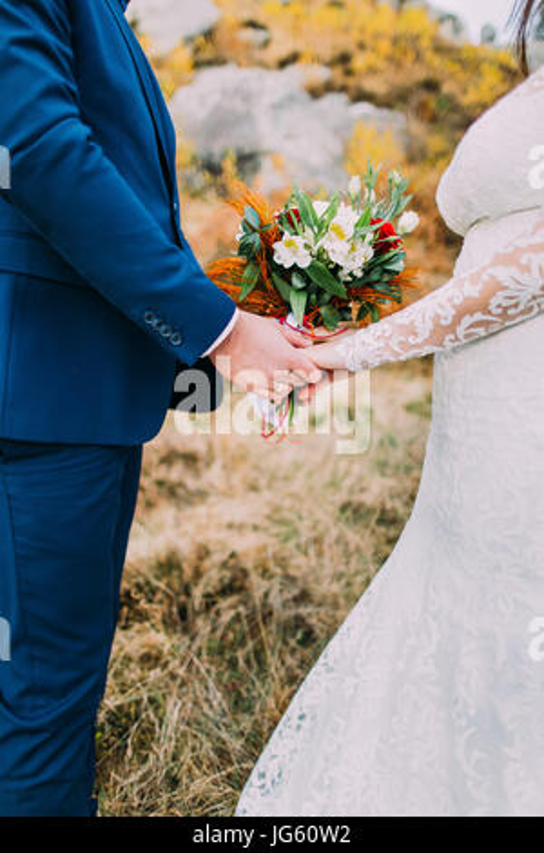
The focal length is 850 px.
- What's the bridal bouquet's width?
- The true width of the bridal bouquet is 1.0 feet.
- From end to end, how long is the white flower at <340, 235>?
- Physically, the white flower at <340, 235> is about 0.3 feet in length.
